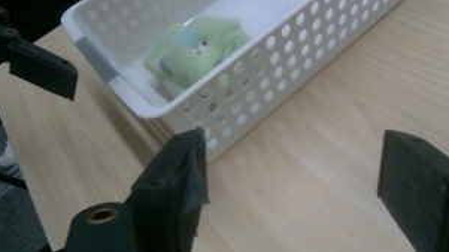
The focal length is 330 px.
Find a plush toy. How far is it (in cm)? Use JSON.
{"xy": [197, 43], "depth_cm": 28.6}
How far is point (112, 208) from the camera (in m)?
0.067
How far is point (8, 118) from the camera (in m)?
0.386
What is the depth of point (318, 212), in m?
0.225
